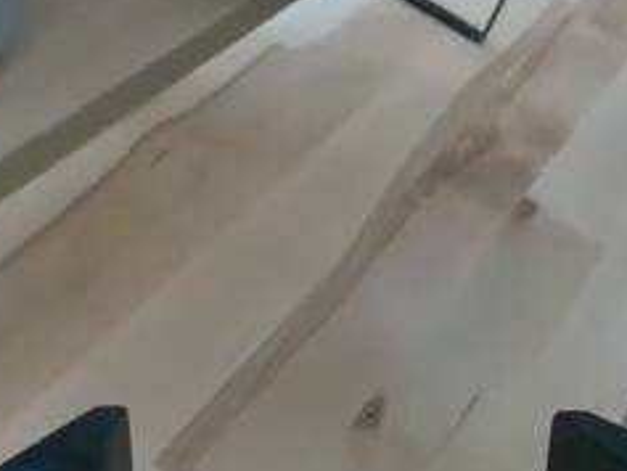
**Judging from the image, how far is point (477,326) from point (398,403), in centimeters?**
About 5.6 centimeters

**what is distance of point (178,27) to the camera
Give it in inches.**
About 7.5 inches

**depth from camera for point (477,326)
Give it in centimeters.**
About 35.6 centimeters

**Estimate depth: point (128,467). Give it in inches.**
About 4.0 inches

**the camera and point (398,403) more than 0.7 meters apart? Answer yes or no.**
No

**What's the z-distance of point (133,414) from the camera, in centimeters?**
About 28.9 centimeters

